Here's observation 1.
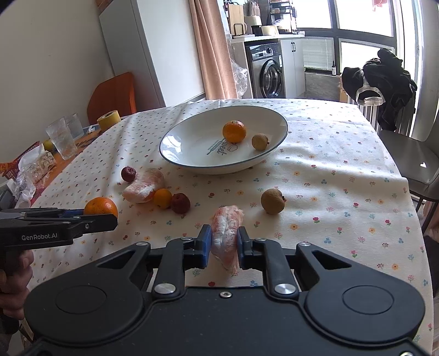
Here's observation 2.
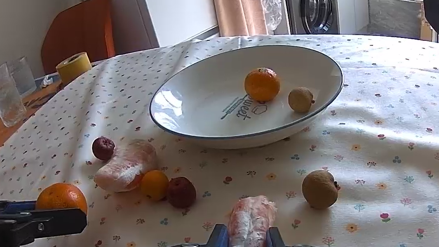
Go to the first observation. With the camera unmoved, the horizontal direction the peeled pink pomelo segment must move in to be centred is right.
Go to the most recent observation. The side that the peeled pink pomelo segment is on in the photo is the left.
